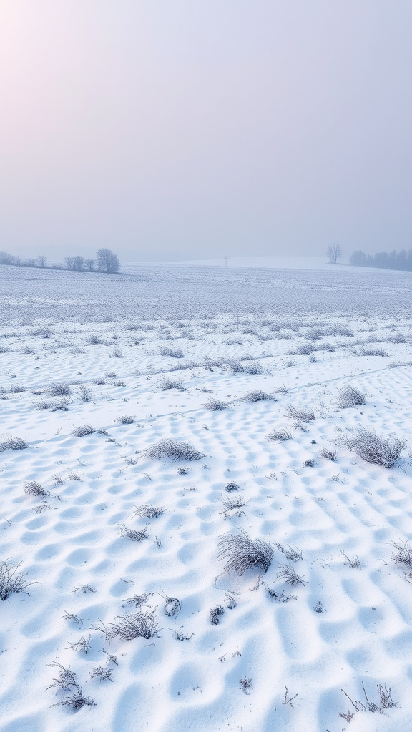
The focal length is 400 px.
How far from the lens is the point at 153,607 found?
11.2ft

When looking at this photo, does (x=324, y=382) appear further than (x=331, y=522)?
Yes

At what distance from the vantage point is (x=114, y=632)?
3.14 metres

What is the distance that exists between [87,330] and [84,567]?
17.5 m

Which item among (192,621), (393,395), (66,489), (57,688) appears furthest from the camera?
(393,395)

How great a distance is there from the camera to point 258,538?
415 cm

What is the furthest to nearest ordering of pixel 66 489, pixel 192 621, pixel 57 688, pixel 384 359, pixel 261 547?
pixel 384 359 → pixel 66 489 → pixel 261 547 → pixel 192 621 → pixel 57 688

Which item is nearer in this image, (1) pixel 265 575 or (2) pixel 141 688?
(2) pixel 141 688

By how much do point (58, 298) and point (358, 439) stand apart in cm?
3459

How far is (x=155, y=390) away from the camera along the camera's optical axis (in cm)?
1023

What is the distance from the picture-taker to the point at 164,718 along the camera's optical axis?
258 centimetres

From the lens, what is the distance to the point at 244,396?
31.0 ft

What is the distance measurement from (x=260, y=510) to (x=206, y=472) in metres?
1.20

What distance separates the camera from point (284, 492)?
5.20 meters

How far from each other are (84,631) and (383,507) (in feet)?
11.5

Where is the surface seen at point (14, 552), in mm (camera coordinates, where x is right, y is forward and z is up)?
(-1939, 4078, -1896)

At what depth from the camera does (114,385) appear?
420 inches

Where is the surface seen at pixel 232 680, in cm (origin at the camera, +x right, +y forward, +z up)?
(19, 281, -220)

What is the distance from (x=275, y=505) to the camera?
16.1ft

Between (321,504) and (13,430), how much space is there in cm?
563

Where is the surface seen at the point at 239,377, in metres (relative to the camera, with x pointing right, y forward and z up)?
(0.98, 11.65, -0.34)

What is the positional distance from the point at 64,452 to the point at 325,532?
420cm

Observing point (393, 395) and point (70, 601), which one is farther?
point (393, 395)
